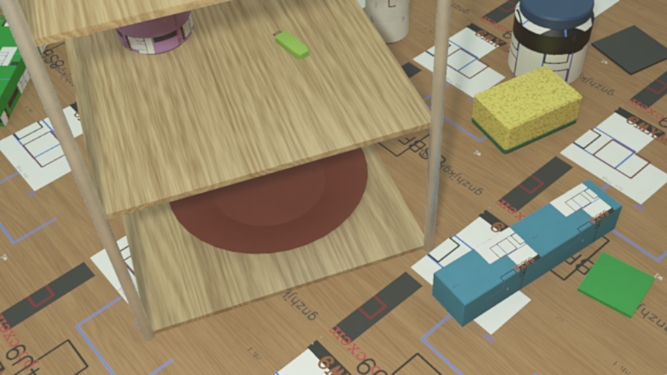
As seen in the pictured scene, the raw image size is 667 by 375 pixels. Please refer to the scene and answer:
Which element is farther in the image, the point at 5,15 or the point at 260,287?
the point at 260,287

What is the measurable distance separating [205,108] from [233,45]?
0.278 feet

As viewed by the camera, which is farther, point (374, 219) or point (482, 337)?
point (374, 219)

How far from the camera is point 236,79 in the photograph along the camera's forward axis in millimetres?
674

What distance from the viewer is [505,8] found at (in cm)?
100.0

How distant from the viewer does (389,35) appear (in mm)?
948

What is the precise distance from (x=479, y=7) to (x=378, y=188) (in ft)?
1.129

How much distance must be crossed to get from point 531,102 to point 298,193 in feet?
0.861

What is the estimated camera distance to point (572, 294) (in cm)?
70.3

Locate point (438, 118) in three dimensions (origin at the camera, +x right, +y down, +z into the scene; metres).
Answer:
(0.083, -0.054, 0.618)

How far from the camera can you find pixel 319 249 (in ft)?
2.445

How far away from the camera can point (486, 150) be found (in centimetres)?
83.0

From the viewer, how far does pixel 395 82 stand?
66.0 centimetres

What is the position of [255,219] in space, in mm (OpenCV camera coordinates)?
(-76, 32, 769)

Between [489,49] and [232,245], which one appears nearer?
[232,245]

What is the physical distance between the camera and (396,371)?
0.660 m

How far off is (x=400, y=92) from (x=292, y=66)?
0.100 m
